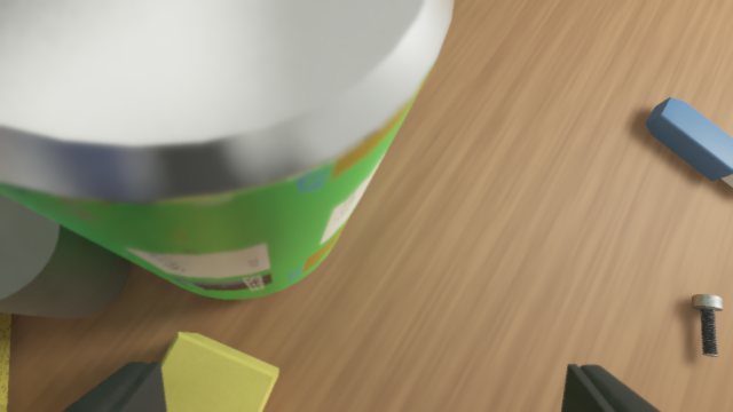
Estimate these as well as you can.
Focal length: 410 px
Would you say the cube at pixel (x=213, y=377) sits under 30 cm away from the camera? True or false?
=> True.
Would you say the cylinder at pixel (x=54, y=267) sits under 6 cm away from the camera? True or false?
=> False.
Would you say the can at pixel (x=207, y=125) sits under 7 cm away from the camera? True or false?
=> True.
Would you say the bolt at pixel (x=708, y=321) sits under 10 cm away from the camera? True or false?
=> False.
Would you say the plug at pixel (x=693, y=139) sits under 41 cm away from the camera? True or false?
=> True.
